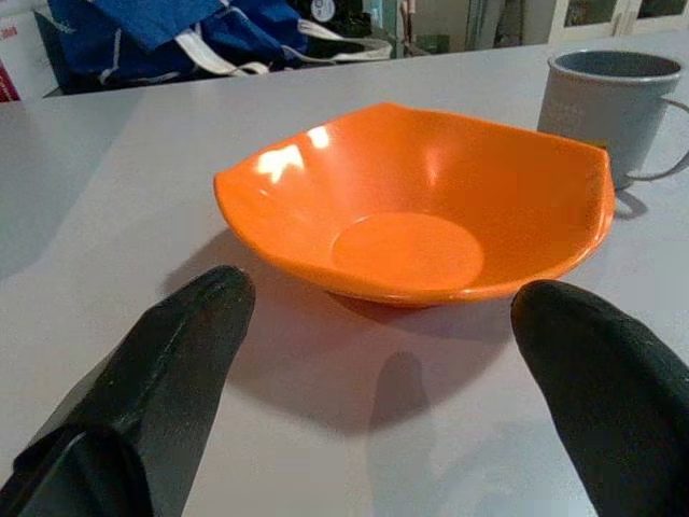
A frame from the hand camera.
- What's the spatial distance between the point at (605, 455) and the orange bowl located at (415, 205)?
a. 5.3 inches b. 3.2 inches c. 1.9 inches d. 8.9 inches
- d
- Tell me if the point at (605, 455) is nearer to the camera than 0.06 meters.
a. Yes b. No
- b
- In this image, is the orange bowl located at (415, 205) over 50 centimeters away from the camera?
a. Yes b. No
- b
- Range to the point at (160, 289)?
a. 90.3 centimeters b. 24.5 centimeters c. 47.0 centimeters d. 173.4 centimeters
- b
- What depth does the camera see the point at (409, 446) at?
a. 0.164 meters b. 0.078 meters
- a
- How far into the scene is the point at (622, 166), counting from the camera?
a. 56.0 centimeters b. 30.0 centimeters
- b
